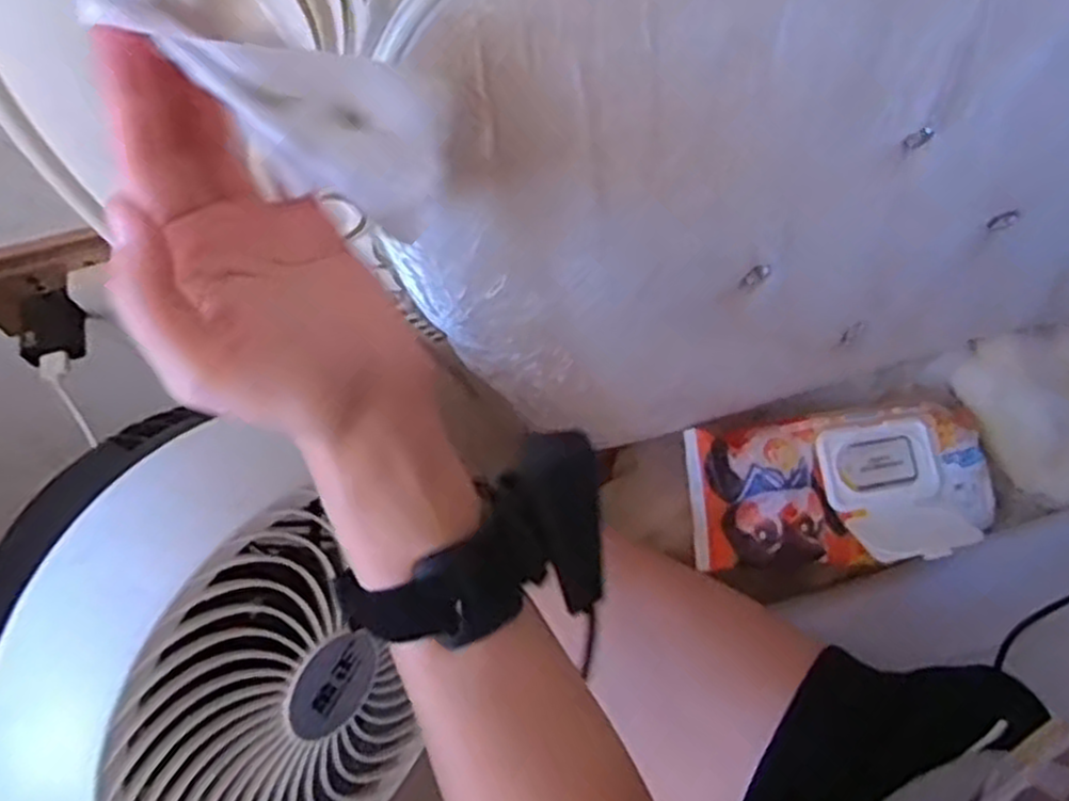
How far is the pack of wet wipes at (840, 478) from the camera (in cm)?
62.7
